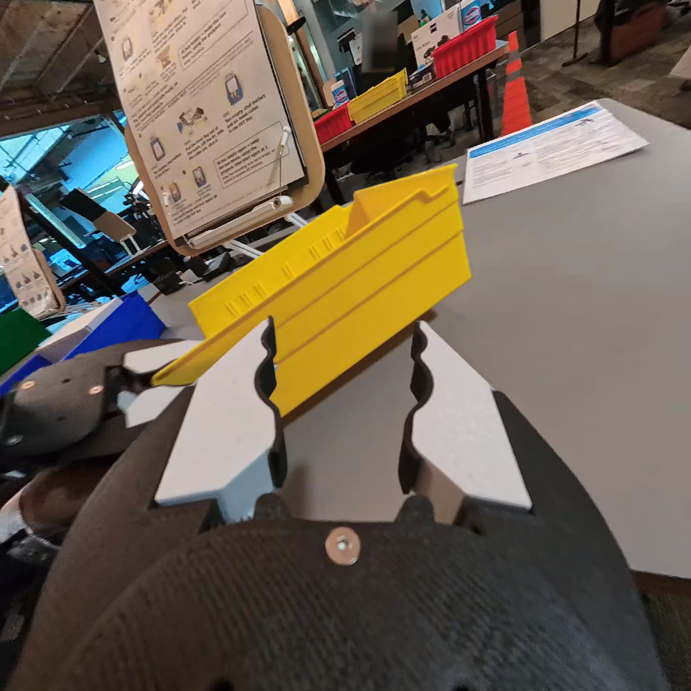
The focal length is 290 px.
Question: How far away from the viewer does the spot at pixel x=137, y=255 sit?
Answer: Looks like 254.5 cm.

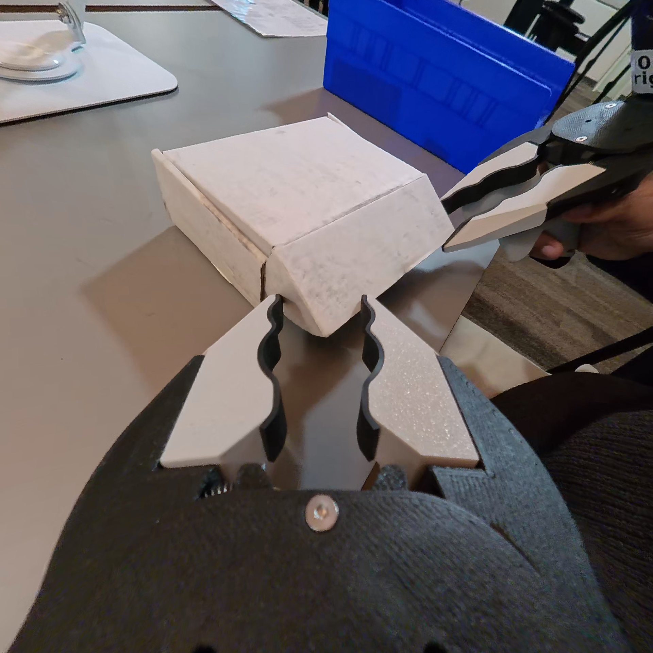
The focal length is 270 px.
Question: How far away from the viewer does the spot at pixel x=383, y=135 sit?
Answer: Looks like 36.4 cm.

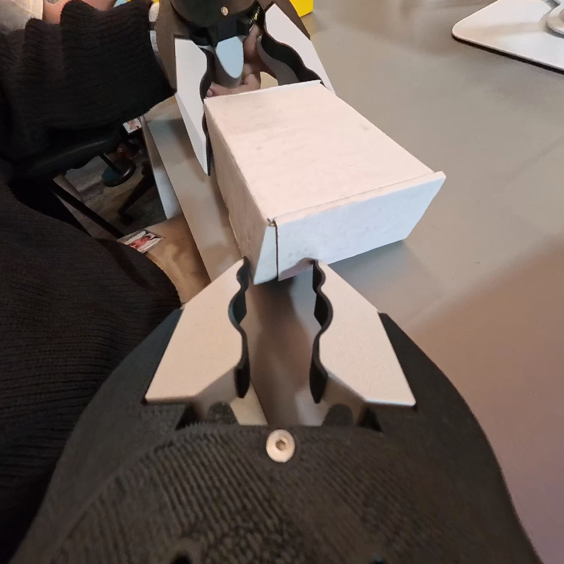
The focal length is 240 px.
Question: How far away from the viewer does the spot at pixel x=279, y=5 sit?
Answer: Looks like 20.2 cm.

